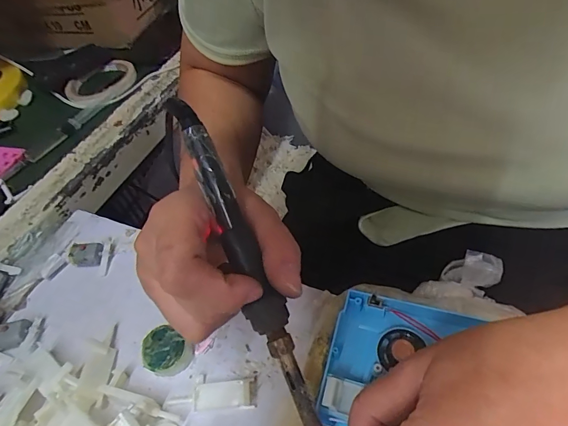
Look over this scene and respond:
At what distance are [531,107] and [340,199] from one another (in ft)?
0.784

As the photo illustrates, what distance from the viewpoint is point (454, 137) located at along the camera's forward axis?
0.728 feet

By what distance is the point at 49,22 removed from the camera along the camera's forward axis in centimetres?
59.8

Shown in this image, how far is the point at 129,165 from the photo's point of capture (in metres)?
0.455

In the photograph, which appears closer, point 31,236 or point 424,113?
point 424,113

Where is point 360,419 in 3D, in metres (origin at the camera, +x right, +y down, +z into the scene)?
(0.035, 0.094, 0.173)

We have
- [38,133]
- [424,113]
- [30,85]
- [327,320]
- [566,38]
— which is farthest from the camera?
[30,85]

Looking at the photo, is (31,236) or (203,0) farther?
(31,236)

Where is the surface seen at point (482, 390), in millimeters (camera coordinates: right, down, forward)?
(70, 63, 135)

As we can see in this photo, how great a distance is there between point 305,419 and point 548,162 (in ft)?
0.620

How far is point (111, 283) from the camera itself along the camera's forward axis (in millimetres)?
326

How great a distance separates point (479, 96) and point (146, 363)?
0.867ft

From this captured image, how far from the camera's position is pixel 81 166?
40.8 cm

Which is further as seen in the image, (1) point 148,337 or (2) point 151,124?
(2) point 151,124

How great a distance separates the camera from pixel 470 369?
14.4 centimetres

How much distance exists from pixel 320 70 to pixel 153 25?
540 mm

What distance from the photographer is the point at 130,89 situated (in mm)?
512

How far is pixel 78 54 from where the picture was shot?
1.837 feet

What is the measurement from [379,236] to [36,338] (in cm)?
29.8

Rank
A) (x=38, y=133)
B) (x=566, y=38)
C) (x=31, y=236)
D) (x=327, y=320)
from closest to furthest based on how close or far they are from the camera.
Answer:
(x=566, y=38), (x=327, y=320), (x=31, y=236), (x=38, y=133)

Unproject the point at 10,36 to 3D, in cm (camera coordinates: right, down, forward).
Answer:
(-41.2, -26.5, 57.6)

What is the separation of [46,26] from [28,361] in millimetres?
553

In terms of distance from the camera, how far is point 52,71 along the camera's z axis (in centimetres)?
54.9
